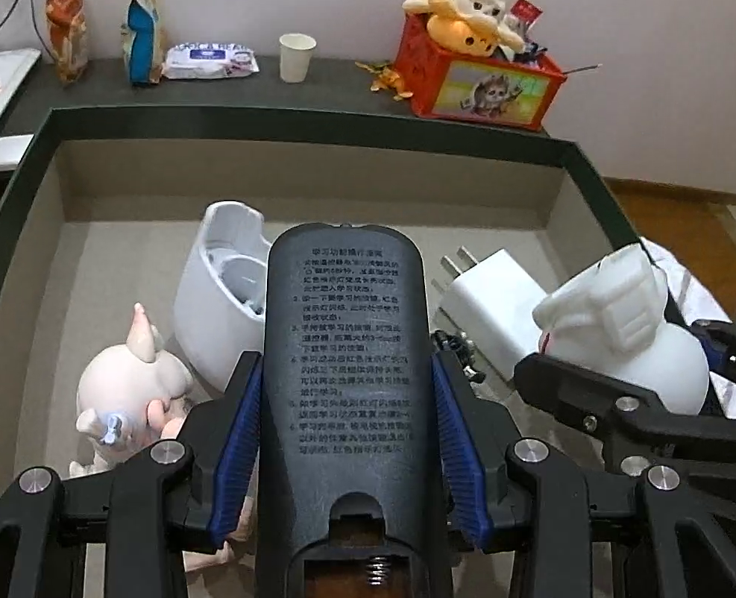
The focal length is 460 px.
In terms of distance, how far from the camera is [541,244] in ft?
0.859

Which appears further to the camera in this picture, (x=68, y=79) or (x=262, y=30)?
(x=262, y=30)

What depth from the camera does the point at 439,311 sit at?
21.5cm

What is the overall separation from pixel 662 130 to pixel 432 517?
6.162 ft

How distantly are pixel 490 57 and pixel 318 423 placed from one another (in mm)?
895

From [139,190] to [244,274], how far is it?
0.098 meters

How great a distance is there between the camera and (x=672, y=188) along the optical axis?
5.786 feet

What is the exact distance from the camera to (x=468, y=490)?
78mm

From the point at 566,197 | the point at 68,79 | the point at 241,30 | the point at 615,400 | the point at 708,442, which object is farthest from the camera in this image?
the point at 241,30

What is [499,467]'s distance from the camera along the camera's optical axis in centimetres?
7.7

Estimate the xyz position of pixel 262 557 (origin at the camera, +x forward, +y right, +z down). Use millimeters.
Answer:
(90, -23, 59)

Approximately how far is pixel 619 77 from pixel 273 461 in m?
1.552

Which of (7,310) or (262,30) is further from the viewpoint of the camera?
(262,30)

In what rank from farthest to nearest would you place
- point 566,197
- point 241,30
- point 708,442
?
point 241,30 > point 566,197 > point 708,442

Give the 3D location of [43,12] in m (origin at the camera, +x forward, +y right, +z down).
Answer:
(0.660, -0.702, -0.599)

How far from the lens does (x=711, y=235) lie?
1768 millimetres

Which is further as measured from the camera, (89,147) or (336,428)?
(89,147)

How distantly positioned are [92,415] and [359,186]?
0.552 ft

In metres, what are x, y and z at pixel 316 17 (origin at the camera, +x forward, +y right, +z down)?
(0.881, -0.110, -0.624)

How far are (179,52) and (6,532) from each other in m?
0.992

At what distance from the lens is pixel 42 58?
2.428 feet

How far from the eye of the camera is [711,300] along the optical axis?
0.277m

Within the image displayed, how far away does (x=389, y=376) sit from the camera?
0.110 meters
